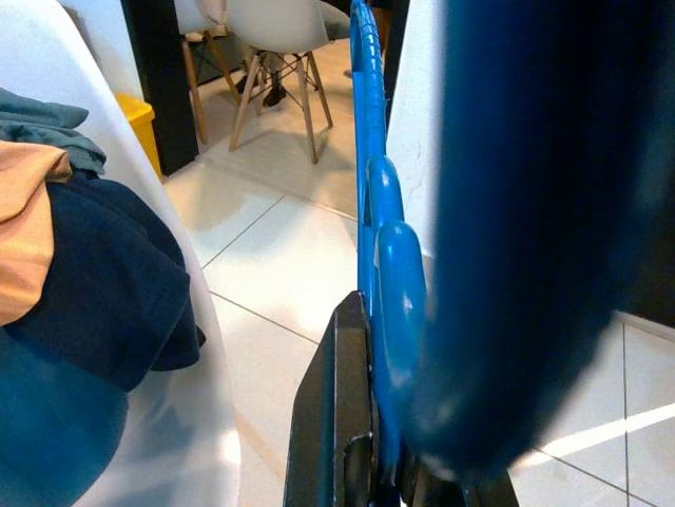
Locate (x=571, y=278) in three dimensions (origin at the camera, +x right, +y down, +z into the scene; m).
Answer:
(0.036, 0.005, 0.065)

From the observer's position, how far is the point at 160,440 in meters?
0.458

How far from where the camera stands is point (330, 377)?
0.073 m

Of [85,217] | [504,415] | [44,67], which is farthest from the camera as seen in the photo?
[44,67]

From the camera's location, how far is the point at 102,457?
1.401 feet

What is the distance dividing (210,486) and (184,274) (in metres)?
0.259

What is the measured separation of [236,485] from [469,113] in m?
0.469

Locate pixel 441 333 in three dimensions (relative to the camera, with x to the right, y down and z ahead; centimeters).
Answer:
(1.5, 1.3, 6.3)

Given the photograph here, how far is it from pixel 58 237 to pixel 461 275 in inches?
10.45

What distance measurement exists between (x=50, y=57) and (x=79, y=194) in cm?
24.5

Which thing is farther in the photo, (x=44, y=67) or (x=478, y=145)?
(x=44, y=67)

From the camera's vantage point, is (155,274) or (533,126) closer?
(533,126)

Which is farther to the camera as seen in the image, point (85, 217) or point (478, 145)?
point (85, 217)

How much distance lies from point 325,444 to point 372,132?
85 millimetres

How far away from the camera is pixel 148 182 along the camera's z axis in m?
0.462

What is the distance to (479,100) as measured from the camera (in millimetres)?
71

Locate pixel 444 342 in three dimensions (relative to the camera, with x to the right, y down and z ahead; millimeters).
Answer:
(15, 14, 62)

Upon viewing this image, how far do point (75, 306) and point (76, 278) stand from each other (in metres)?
0.018

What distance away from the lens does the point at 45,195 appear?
0.253m

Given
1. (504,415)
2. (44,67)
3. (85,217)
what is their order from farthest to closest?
(44,67)
(85,217)
(504,415)

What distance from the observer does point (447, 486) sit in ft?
0.207

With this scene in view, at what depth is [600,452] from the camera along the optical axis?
2.926 ft

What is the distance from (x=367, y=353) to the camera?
77mm
